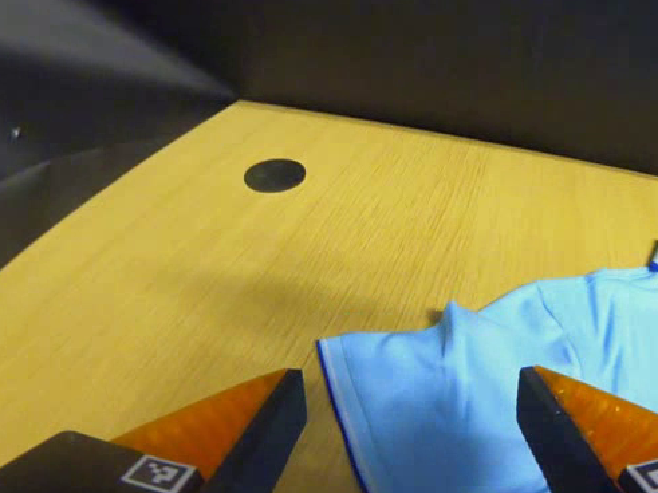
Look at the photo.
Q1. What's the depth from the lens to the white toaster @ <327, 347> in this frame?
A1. I can't spot any white toaster.

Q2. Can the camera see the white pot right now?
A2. No.

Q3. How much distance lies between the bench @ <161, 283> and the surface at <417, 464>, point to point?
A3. 179 millimeters.

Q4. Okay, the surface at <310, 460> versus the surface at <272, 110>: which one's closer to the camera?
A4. The surface at <310, 460>.

